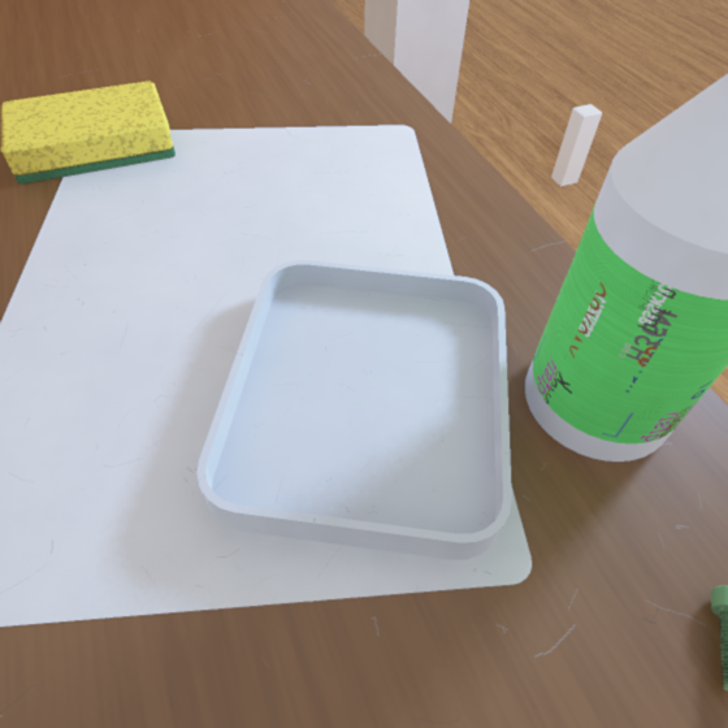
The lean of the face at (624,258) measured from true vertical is 1 degree.
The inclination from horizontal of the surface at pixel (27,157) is 90 degrees.
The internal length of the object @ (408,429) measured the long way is 13.8 cm.
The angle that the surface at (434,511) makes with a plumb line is 90 degrees.
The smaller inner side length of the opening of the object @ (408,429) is 11.7 cm.
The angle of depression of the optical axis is 51 degrees.
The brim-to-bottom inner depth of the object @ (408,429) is 1.4 cm.
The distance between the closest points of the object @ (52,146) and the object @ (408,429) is 15.5 cm.
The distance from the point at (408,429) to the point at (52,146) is 29.2 cm.
